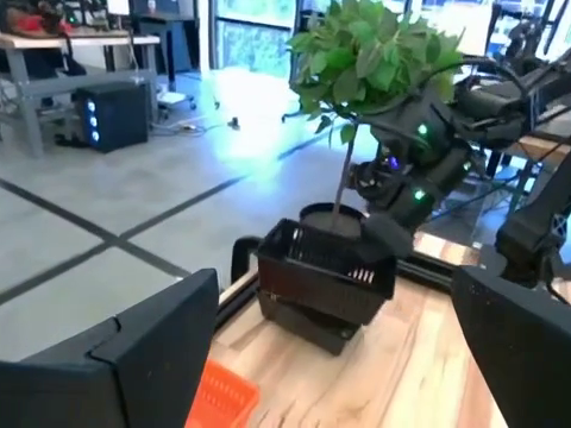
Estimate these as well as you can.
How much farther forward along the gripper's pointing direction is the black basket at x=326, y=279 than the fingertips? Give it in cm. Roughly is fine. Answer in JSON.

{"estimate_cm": 32}

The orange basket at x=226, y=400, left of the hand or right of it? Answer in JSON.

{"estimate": "left"}

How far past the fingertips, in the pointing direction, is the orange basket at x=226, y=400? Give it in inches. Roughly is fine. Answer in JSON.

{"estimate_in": 9}

